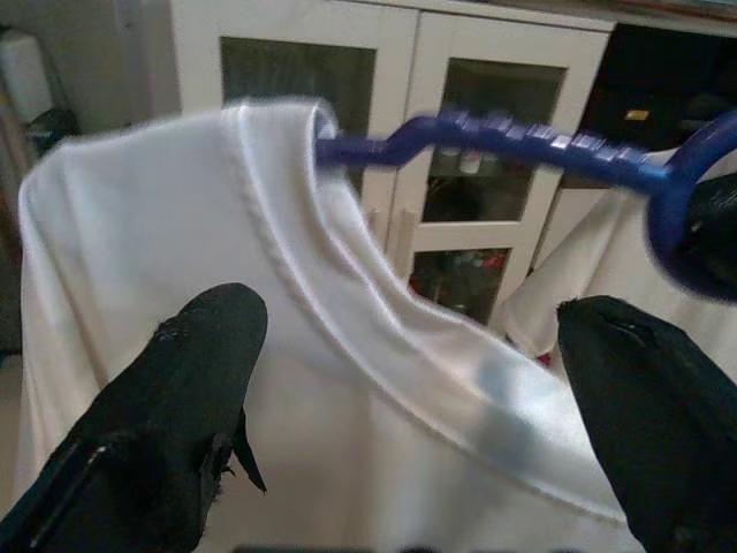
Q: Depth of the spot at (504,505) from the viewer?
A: 4.8 in
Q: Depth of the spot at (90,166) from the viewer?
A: 4.8 in
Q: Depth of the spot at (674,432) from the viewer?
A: 2.6 in
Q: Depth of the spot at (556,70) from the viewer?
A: 33.3 in
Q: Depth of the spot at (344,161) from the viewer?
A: 4.4 in
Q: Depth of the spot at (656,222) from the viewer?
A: 4.0 in
